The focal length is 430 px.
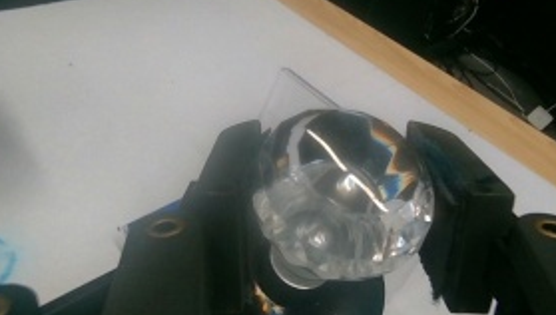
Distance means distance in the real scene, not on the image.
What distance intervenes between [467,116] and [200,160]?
28.5 centimetres

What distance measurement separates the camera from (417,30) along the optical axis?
1577 mm

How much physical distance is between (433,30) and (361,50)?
4.717 ft

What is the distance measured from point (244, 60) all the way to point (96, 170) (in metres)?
0.192

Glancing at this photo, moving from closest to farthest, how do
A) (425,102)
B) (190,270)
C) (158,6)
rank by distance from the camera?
(190,270), (425,102), (158,6)

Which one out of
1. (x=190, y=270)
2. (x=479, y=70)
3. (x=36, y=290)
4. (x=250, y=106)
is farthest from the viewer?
(x=479, y=70)

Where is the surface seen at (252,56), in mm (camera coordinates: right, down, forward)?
(-27, -106, 453)

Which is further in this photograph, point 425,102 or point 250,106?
point 425,102

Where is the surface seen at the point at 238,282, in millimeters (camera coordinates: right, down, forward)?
(-7, 23, 80)

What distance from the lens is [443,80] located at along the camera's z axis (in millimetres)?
497

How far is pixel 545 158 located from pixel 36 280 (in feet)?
1.433

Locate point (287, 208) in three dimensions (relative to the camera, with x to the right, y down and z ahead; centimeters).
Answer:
(0.2, 0.9, 8.1)

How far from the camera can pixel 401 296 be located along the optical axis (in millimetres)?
272

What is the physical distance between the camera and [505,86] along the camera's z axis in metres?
1.793

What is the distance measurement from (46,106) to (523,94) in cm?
184.4

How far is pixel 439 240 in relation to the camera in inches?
3.29

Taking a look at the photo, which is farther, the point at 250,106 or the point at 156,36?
the point at 156,36

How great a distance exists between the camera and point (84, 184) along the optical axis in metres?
0.308

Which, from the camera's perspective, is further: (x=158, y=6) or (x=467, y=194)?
(x=158, y=6)

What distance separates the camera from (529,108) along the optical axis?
1.694m

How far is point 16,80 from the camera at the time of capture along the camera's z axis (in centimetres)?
37.9

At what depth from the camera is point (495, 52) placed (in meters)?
1.879

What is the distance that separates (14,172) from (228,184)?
287 mm
